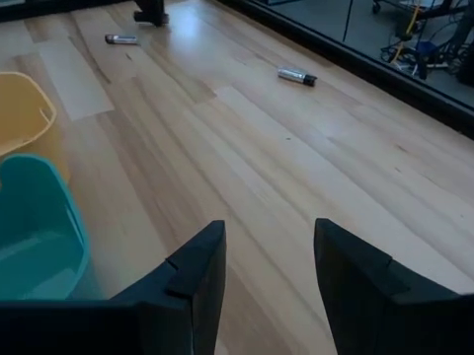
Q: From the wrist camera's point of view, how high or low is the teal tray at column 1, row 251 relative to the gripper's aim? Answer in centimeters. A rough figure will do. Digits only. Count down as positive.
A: 5
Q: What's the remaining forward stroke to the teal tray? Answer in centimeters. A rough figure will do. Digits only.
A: 7
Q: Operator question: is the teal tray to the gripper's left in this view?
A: Yes.
